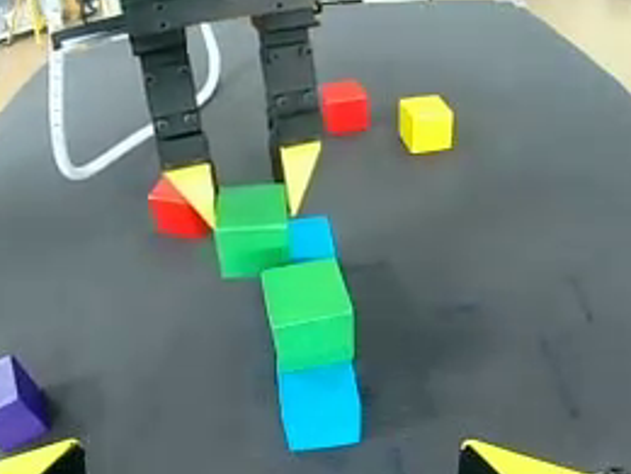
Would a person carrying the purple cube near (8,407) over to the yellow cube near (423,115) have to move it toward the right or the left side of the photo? Right.
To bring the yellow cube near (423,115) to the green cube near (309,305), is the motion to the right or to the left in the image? Left.
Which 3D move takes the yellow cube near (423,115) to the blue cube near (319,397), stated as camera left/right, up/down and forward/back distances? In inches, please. Left 3.2 inches / down 6.1 inches / back 5.6 inches.
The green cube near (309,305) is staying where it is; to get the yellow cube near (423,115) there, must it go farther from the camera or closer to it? Closer.
